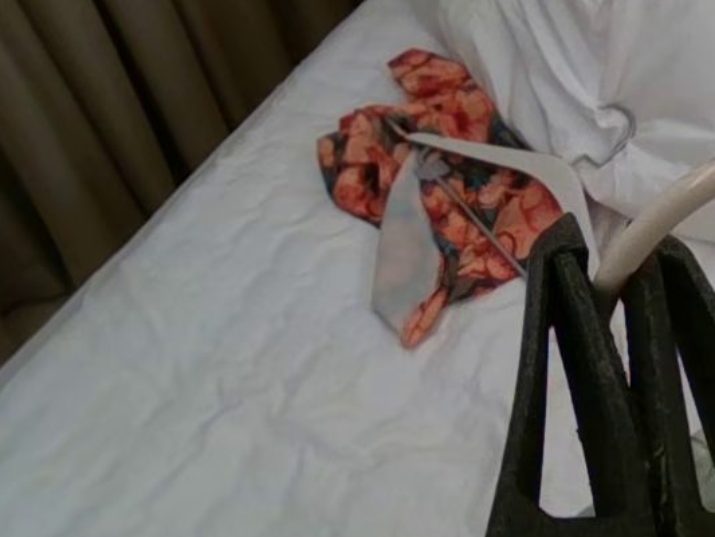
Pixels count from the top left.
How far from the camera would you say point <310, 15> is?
2.180 meters

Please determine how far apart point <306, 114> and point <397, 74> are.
0.149 meters

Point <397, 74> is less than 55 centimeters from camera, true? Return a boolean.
false

